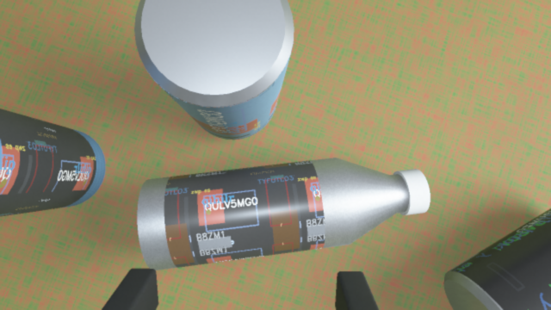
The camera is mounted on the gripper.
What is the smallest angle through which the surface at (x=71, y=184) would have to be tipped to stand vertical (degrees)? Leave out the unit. 0
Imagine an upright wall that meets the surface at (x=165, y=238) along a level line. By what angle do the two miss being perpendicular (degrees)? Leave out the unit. 13
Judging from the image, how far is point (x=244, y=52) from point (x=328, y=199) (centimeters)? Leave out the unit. 10.1
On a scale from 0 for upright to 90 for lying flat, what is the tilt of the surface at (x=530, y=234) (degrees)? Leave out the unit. 7
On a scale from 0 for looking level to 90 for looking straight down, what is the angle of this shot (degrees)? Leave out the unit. 85
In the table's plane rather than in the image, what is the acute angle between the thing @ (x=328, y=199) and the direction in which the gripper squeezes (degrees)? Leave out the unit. 8
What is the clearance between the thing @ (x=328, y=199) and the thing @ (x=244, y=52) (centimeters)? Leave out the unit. 2.3
